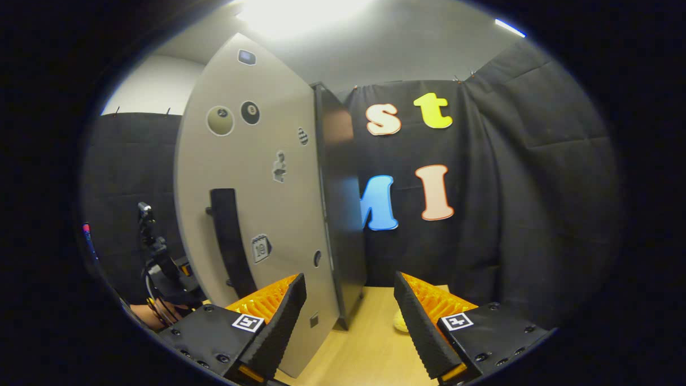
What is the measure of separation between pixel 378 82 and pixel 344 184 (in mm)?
934

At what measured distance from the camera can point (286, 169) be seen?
0.329 m

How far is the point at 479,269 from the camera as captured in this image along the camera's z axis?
633mm

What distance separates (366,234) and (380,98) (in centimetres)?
90.2

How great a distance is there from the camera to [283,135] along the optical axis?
0.327 m

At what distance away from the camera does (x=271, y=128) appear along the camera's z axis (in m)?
0.293

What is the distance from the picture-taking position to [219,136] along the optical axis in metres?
0.204

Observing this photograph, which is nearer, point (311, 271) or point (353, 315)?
point (311, 271)

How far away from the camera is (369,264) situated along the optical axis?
869 mm

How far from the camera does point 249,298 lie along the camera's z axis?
8.6cm

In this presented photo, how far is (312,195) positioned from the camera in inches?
16.08

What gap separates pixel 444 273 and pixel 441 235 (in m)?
0.241

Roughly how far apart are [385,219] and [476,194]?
490 mm

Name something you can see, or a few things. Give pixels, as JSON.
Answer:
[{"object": "worktop", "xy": [376, 343]}, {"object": "dark vertical handle", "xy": [230, 242]}]

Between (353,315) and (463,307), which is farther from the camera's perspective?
(353,315)

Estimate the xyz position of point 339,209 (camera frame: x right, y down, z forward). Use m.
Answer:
(-0.010, 0.055, 0.508)

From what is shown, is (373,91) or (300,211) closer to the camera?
(300,211)

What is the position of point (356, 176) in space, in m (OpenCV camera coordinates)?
(0.056, -0.077, 0.739)
